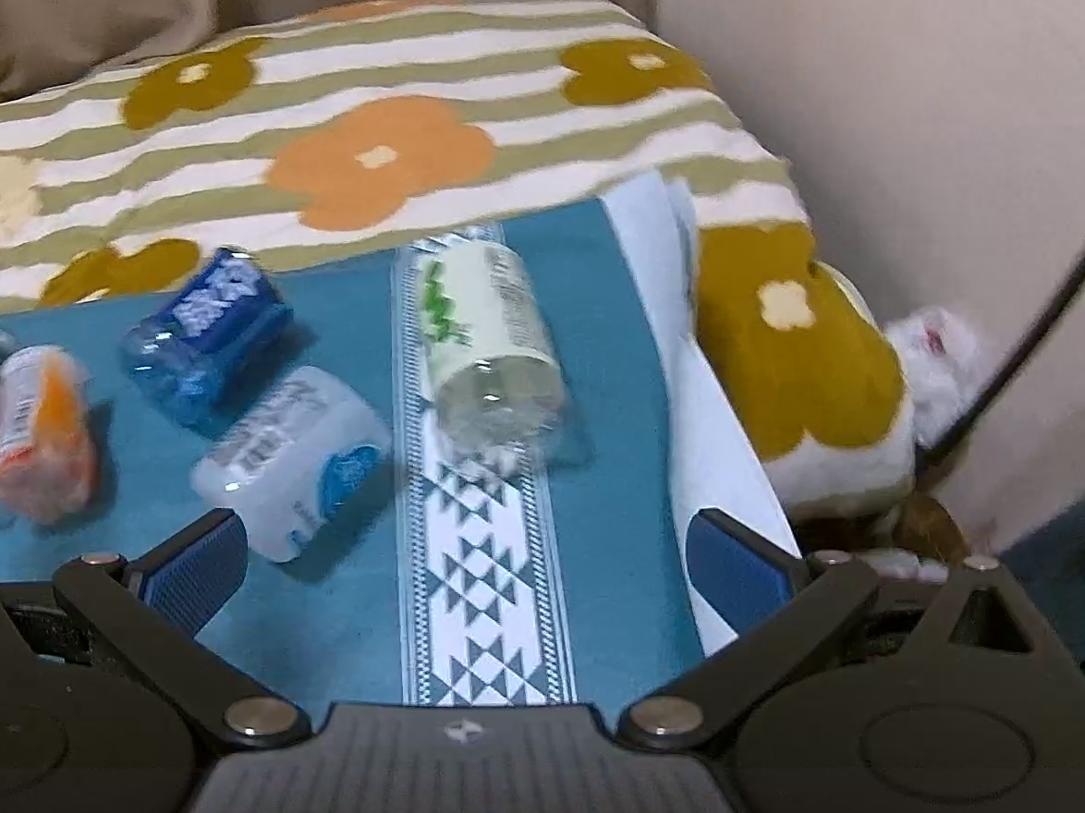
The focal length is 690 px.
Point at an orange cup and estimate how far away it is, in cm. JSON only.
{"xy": [43, 431], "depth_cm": 30.0}
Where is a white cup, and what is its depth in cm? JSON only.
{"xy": [293, 464], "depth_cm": 27.4}
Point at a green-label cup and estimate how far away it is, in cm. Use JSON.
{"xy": [483, 339], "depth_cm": 30.0}
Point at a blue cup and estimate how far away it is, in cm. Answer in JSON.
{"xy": [214, 333], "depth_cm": 33.5}
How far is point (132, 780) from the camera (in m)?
0.044
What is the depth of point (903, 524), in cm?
67.7
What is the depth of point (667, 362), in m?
0.336
